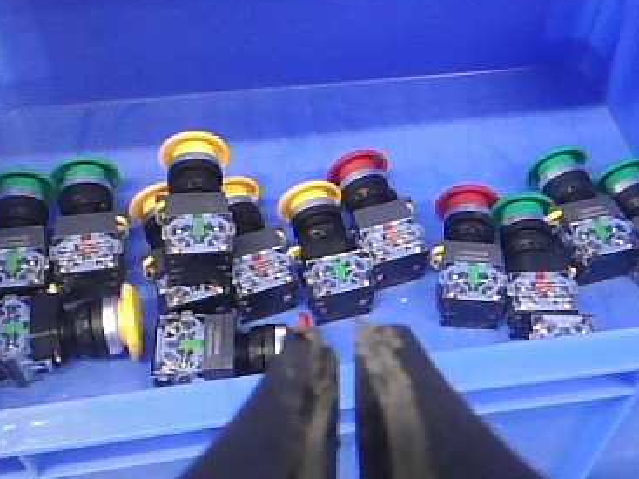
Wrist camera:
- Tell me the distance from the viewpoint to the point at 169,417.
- 0.260 metres
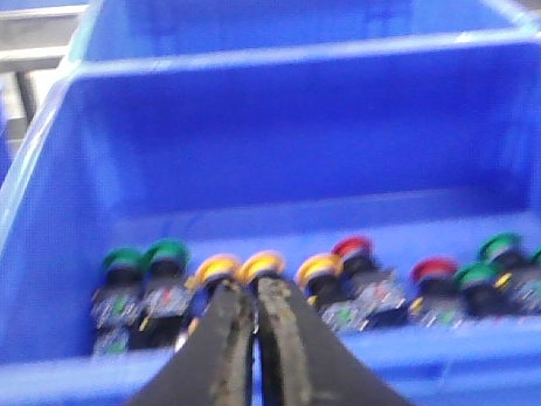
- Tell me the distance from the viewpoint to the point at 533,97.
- 0.520 metres
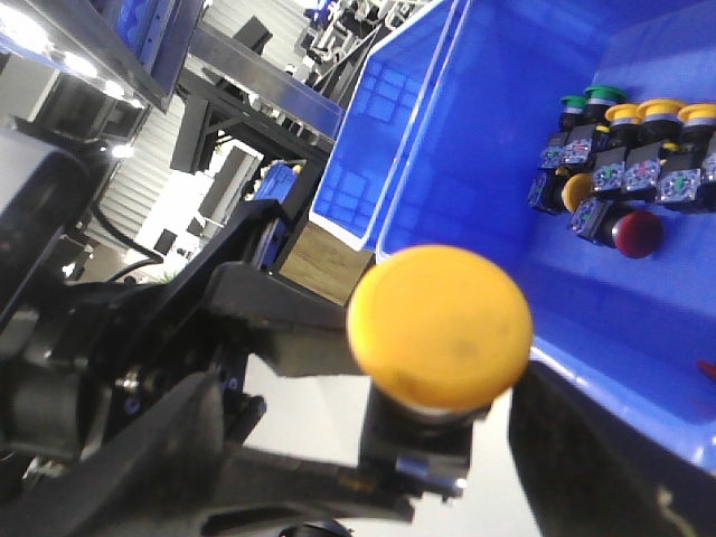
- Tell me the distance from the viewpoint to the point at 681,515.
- 0.063 metres
